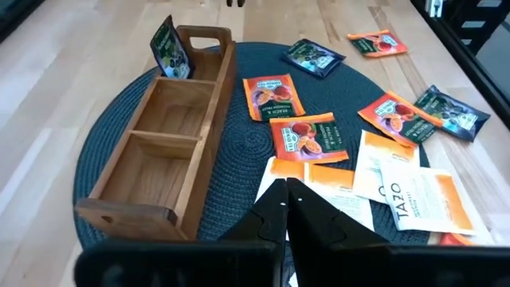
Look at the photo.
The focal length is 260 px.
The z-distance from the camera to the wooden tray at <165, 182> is 25.0 centimetres.
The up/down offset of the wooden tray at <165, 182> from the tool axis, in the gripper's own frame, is 6.3 centimetres down.
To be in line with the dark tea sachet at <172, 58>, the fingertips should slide 10.5 centimetres left.
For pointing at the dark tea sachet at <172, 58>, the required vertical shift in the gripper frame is up.
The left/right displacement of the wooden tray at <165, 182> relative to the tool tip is 10.0 centimetres left.
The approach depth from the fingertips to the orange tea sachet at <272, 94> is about 23.7 centimetres.
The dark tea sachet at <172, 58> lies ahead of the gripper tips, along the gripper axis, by 20.5 centimetres.
